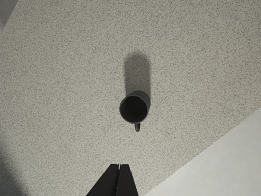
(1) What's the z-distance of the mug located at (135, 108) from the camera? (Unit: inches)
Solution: 19.3 inches
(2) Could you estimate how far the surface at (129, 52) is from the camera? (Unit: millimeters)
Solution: 466 millimeters
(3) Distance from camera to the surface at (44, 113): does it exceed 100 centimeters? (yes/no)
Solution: no
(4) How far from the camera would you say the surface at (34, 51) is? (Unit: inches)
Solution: 20.9 inches
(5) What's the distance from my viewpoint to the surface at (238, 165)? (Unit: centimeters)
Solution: 123.4 centimeters
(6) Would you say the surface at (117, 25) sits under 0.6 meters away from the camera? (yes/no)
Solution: yes
